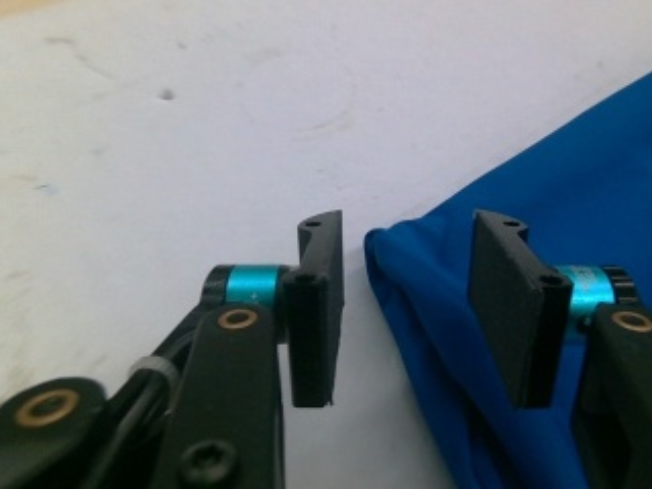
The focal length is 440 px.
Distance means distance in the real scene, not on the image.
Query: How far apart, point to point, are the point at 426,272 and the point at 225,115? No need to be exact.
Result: 0.11 m.
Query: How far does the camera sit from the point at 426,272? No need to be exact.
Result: 0.12 m.
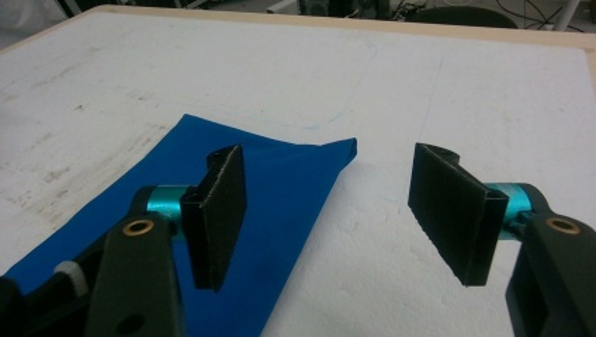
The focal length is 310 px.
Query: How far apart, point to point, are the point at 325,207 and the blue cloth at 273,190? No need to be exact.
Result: 0.04 m.
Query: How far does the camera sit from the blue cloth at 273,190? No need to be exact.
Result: 0.22 m.
